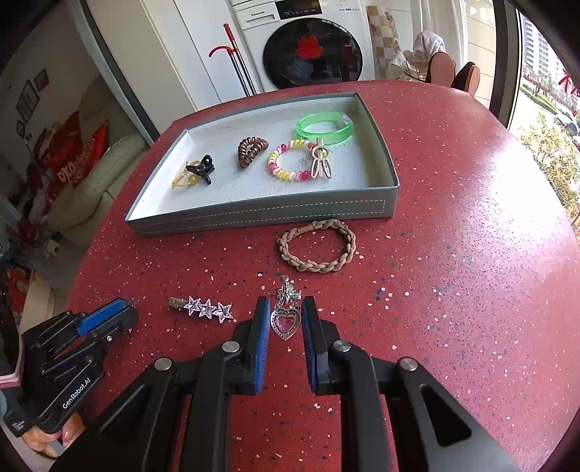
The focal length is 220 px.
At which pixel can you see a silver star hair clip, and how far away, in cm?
(208,308), 16.6 cm

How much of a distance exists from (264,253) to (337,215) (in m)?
0.070

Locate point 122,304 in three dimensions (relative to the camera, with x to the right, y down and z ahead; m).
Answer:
(-0.153, 0.053, 0.166)

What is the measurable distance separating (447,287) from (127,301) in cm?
31.1

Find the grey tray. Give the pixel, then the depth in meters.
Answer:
(253, 215), 0.191 meters

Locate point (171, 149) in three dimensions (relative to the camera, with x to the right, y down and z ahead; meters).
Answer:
(-0.180, -0.157, 0.299)

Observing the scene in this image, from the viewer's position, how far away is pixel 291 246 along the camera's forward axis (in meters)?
0.188

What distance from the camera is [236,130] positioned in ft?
1.071

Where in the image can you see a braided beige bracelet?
(317, 247)

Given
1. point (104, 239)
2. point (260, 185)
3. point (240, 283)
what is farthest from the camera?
point (104, 239)

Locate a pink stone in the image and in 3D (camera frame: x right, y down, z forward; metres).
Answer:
(287, 322), at (0.002, 0.044, 0.125)

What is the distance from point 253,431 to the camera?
4.53 inches

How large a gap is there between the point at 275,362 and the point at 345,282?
0.077 metres

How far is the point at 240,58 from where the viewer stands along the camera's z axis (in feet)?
2.243

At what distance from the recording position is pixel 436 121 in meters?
0.239

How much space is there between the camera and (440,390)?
0.146 ft

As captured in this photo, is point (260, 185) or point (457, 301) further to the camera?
point (260, 185)

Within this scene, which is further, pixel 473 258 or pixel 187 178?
pixel 187 178

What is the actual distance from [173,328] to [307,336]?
0.145m

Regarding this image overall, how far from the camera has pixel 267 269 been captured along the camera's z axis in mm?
182

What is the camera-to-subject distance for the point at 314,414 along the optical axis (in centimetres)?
11.5
